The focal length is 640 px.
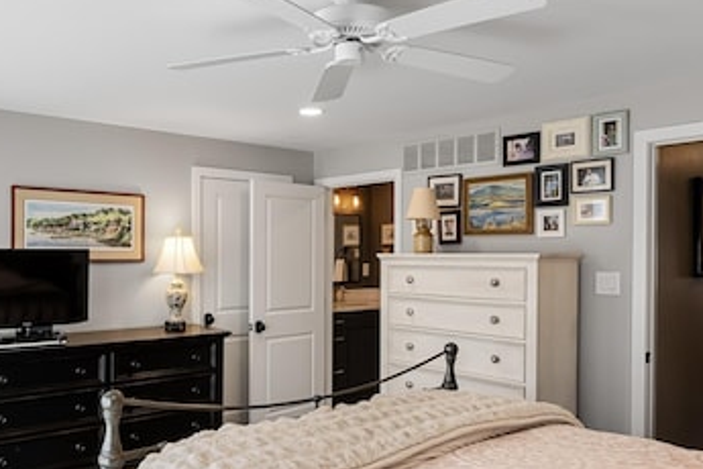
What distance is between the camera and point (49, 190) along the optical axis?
3.97 m

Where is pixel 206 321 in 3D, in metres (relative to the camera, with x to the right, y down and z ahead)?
(-1.10, 0.66, 4.74)

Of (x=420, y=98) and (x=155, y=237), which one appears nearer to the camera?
(x=420, y=98)

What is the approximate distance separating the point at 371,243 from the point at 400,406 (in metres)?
4.67

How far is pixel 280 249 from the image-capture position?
4987 millimetres

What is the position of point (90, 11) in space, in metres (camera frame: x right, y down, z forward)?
(-0.98, -0.83, 2.33)

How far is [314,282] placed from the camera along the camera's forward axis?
17.2 ft

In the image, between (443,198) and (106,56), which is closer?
(106,56)

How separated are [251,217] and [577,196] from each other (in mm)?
2191

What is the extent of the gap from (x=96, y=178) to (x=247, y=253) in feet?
4.42

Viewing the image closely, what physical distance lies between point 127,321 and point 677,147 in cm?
369

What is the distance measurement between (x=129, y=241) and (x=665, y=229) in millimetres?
3384

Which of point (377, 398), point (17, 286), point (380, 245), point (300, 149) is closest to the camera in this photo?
point (377, 398)

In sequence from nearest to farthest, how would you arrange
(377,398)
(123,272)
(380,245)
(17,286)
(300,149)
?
(377,398) < (17,286) < (123,272) < (300,149) < (380,245)

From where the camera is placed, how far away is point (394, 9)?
94.4 inches

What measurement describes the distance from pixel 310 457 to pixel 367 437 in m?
0.27

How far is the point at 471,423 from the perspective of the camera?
2157 millimetres

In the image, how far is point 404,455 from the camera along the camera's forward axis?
187 centimetres

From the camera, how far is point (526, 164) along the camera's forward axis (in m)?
4.19

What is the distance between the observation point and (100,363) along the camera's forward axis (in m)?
3.68

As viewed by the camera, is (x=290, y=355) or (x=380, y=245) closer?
(x=290, y=355)

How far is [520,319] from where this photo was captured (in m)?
3.65

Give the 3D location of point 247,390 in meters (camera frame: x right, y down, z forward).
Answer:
(-0.82, 1.21, 4.87)
